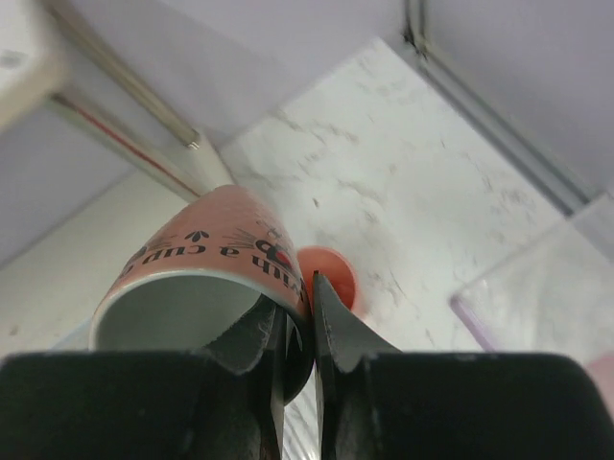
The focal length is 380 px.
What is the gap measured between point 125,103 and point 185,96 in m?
0.075

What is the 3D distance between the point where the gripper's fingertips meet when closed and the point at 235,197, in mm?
44

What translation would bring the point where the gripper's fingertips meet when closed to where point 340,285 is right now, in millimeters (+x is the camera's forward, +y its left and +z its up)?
(211, -35, -31)

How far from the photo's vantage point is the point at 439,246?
0.448 meters

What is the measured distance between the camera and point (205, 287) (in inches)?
6.12

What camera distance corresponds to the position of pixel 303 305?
11.5cm

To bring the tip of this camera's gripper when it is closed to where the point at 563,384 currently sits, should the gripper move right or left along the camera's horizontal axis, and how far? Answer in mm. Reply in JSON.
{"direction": "right", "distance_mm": 25}

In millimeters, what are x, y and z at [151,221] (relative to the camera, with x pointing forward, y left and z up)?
(505, 208, 12)

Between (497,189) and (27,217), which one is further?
(27,217)

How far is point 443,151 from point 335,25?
23.0 cm

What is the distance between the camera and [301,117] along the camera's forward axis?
0.567 m

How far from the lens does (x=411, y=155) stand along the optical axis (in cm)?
49.6

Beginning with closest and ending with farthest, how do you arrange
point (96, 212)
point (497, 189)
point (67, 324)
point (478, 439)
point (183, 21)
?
point (478, 439) < point (183, 21) < point (497, 189) < point (67, 324) < point (96, 212)

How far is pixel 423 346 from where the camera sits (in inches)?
16.49

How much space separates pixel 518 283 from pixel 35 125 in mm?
571

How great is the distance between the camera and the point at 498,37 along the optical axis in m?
0.434

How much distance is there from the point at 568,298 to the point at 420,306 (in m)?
0.151

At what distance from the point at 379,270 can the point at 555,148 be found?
0.269m

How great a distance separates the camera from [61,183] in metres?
0.505

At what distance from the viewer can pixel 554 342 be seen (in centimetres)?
38.2

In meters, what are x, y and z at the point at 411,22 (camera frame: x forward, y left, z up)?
(0.558, -0.159, 0.313)

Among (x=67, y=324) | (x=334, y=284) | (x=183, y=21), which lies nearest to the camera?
(x=334, y=284)

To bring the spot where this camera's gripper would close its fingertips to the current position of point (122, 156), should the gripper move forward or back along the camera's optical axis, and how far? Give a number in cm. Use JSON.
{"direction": "forward", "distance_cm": 14.2}

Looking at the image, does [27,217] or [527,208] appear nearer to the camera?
[527,208]

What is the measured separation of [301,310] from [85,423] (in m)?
0.082

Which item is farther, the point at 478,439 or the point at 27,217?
the point at 27,217

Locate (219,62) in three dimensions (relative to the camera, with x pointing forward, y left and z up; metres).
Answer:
(0.475, 0.110, 0.215)
